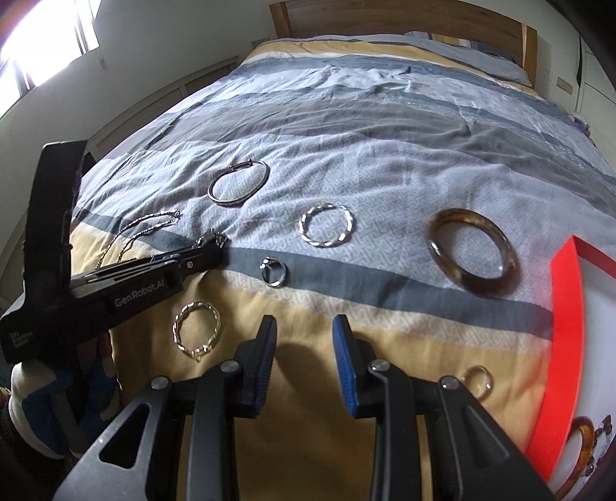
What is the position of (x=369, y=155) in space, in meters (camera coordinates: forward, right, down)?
(0.224, 0.067, -0.108)

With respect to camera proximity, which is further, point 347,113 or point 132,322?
point 347,113

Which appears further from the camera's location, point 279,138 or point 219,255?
point 279,138

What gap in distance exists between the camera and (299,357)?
12.3 centimetres

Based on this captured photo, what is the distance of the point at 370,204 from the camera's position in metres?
0.181

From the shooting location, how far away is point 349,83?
0.424 metres

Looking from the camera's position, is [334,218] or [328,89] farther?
[328,89]

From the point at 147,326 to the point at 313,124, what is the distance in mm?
307

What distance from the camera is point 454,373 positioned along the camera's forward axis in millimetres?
101

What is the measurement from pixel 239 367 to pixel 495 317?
0.149m

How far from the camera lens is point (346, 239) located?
16.5 centimetres

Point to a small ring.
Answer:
[273, 273]

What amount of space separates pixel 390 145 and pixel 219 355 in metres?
0.259

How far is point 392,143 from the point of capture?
0.766 ft

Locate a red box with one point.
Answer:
[558, 346]

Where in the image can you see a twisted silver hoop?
(326, 226)

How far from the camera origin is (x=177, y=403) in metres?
0.059

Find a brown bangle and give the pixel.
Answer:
(474, 252)

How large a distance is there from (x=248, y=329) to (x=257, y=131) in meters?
0.292

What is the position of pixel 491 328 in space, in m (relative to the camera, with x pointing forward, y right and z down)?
(0.108, 0.116, 0.043)

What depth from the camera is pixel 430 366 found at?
0.348ft
